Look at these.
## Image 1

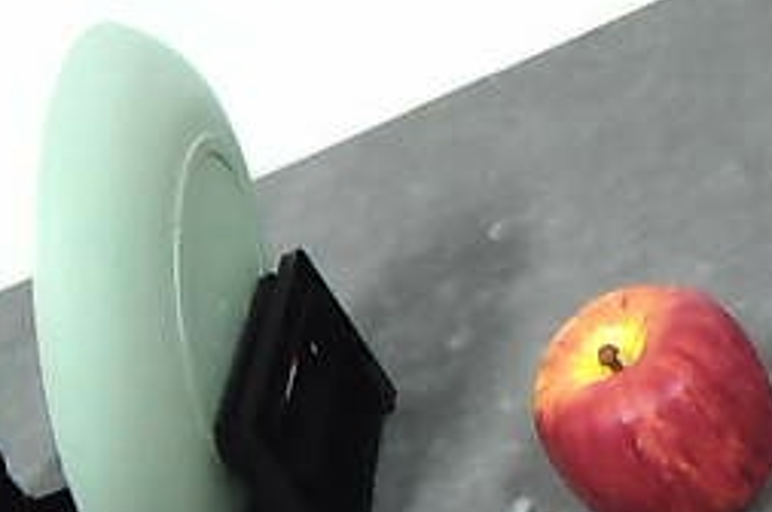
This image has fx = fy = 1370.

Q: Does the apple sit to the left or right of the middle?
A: Right
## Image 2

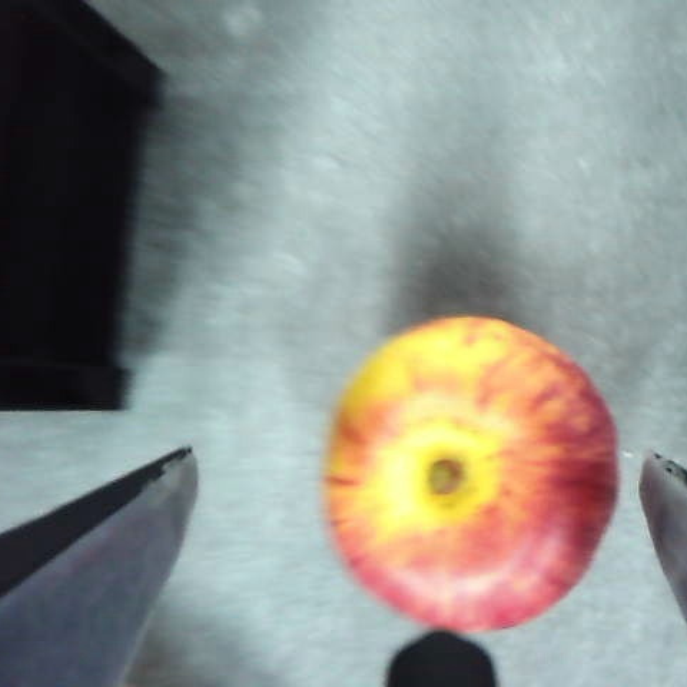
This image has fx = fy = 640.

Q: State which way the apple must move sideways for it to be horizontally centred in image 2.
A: Left
